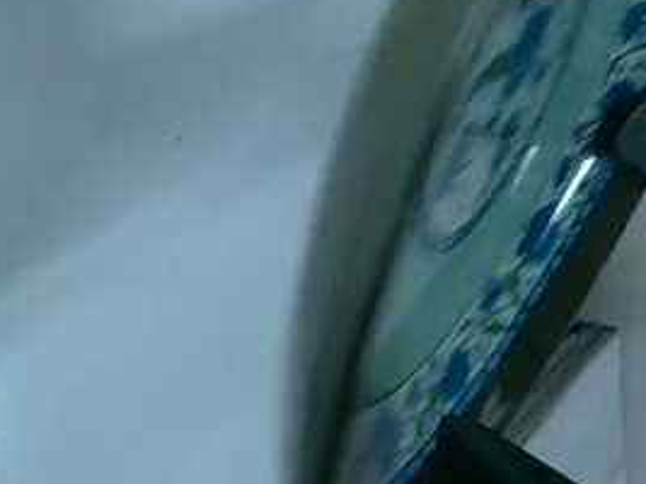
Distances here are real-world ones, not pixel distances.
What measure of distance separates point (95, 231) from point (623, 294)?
558mm

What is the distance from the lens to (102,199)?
37.9 centimetres

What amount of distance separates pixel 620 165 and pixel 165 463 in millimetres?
277

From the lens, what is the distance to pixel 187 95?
0.413 m

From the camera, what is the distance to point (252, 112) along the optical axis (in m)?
0.447

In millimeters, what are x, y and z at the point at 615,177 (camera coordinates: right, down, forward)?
(60, -13, 206)

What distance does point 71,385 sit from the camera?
0.371m

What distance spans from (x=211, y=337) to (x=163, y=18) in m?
0.143

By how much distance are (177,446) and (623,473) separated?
575 millimetres

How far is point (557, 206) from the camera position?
195 mm

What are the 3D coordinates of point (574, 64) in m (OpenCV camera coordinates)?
(0.045, -0.032, 0.180)

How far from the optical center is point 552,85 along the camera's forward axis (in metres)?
0.176

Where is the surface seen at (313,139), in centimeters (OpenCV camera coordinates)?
(-0.6, -5.1, 48.7)

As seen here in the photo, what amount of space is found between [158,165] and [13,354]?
103 mm

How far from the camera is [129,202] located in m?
0.390

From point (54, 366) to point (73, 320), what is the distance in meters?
0.020

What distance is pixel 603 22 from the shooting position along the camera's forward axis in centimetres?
18.1

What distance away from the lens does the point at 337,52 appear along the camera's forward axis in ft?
1.626
